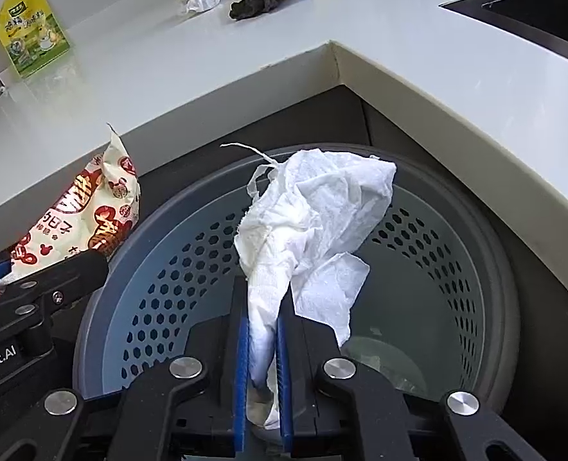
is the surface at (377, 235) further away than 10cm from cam Yes
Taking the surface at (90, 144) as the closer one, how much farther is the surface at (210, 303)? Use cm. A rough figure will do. About 9cm
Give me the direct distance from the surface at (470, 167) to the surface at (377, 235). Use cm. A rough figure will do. About 14cm
